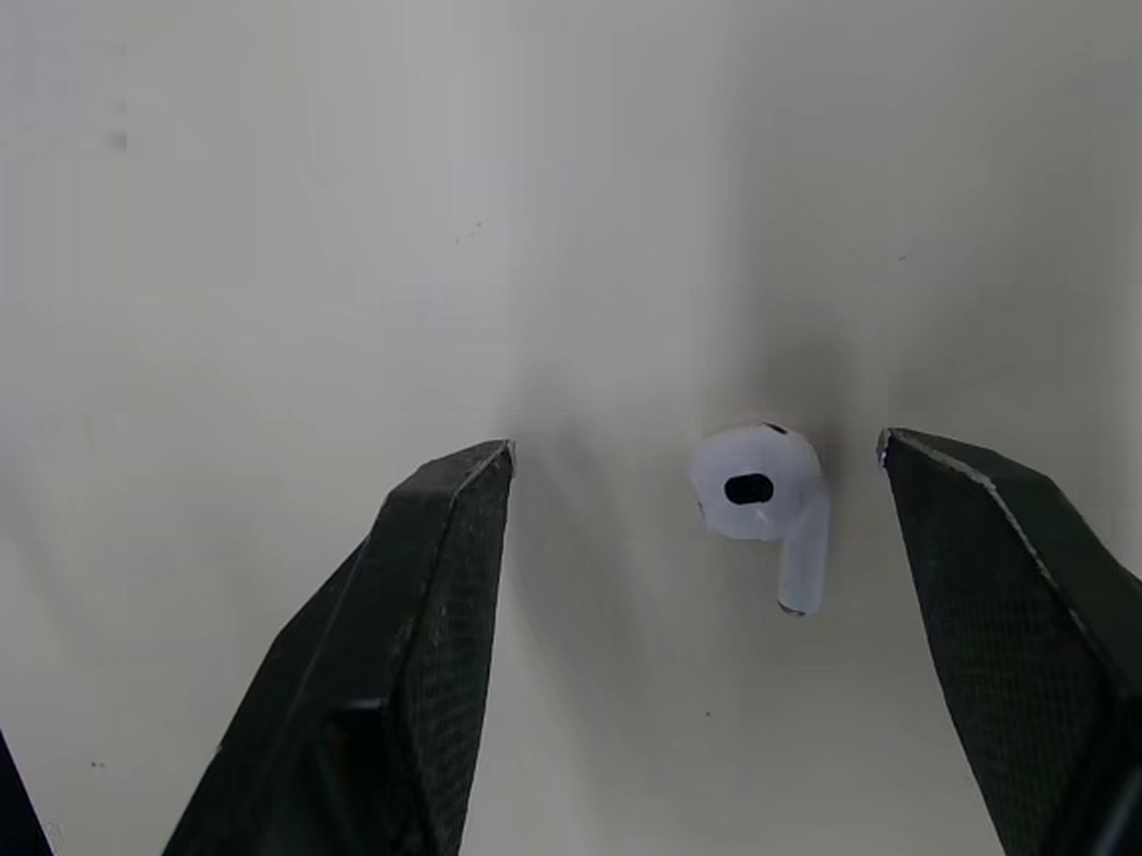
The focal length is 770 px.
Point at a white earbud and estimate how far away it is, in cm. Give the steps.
Position in the image: (760, 484)
Edges: (727, 536), (830, 502)
Size in pixels = √((830 − 727)² + (536 − 502)²) = 108 px
Real size ≈ 1.4 cm
Depth = focal length × real size / size in pixels = 770 × 1.4 / 108 = 10.0 cm
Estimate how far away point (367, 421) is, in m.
0.11
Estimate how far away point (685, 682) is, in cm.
11.5
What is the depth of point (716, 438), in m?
0.10
